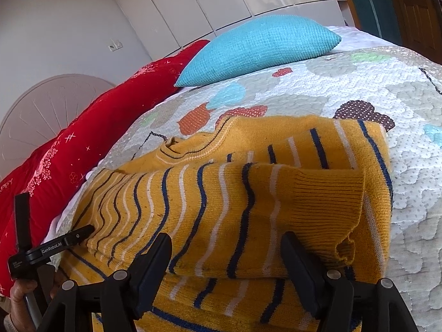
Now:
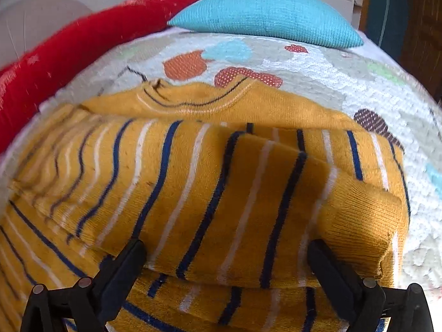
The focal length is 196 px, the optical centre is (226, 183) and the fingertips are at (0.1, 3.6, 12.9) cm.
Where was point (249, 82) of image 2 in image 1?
[231, 121]
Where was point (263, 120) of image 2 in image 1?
[245, 147]
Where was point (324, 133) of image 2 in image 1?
[289, 140]
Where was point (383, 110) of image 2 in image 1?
[369, 93]
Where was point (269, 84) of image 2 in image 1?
[255, 115]
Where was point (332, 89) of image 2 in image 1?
[315, 96]
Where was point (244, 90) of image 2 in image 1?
[228, 128]
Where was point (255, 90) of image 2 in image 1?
[235, 125]
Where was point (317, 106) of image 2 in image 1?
[288, 119]
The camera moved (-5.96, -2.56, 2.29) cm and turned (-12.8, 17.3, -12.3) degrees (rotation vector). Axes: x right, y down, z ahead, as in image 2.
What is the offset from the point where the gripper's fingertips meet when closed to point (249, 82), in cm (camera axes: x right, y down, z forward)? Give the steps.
Same point in image 1: (231, 121)
Lens distortion: significant, but it mostly cancels in the depth
Without the rotation = (231, 121) rotated by (12.8, -17.3, 12.3) degrees = (188, 62)
Parallax in x = 188 - 249 = -61 px
Pixels from centre = 188 - 226 = -38 px
Depth = (focal length · move right - pixels from centre · move ahead) / parallax = (196 · (-5.96) - (-38) · 2.29) / (-61) = (-1168.16 - (-87.02)) / (-61) = -1081.14 / (-61) = 17.7 cm
Right of the camera ≈ 2.3 cm
Down from the camera ≈ -10.1 cm
From the fingertips = (right, down, depth) - fingertips = (2.3, -10.1, 17.7) - (0.1, 3.6, 12.9) = (2.2, -13.7, 4.8) cm
Between the fingers? no
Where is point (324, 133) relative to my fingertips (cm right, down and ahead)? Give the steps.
Same point in image 1: (289, 140)
Lens distortion: too large to triangulate
Depth by eye ≈ 13.8 cm
Right of the camera ≈ 7.8 cm
Down from the camera ≈ -3.9 cm
From the fingertips = (right, down, depth) - fingertips = (7.8, -3.9, 13.8) - (0.1, 3.6, 12.9) = (7.7, -7.5, 0.9) cm
Between the fingers? no
